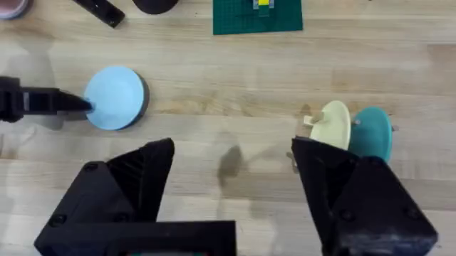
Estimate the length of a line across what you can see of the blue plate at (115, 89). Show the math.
True size ≈ 11.6 cm
Opposite edges: (114, 66), (114, 129)
Size in pixels = 129 − 66 = 63 px
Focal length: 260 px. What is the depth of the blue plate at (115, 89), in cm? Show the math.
Distance from the camera = focal length × true size / size in pixels = 260 × 11.6 / 63 = 47.9 cm
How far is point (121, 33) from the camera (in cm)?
48.7
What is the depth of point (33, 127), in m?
0.466
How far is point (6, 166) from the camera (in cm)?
45.7
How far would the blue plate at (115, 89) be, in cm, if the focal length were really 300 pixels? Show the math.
Distance from the camera = focal length × true size / size in pixels = 300 × 11.6 / 63 = 55.2 cm
